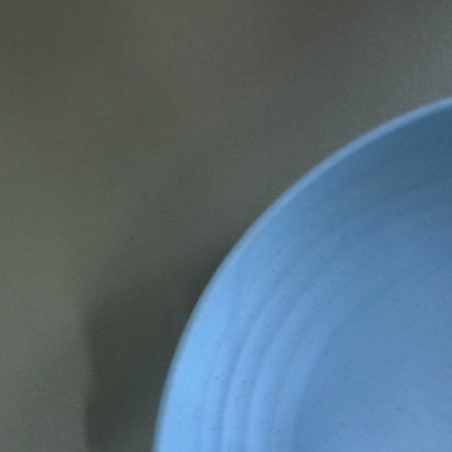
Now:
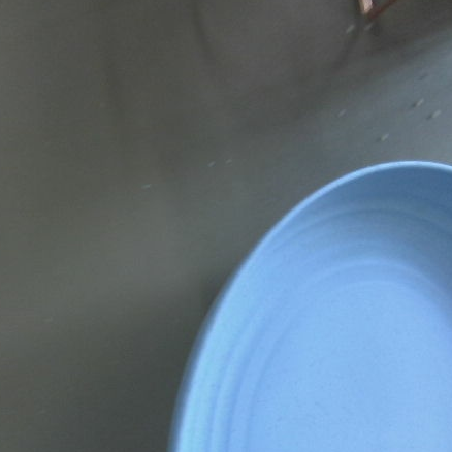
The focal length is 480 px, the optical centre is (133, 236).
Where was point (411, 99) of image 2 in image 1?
out of view
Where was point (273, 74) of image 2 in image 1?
out of view
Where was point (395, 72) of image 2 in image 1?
out of view
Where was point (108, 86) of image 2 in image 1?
out of view
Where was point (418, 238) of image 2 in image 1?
out of view
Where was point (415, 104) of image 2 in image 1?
out of view
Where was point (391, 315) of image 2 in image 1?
out of view
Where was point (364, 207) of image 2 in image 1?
out of view
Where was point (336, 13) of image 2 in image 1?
out of view
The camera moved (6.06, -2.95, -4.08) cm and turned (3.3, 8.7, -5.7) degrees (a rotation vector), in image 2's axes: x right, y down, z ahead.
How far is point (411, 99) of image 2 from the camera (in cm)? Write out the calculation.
In image 1: out of view, so can't triangulate
Estimated depth: about 22.5 cm
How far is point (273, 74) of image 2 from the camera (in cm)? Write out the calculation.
In image 1: out of view, so can't triangulate
Estimated depth: about 22.0 cm
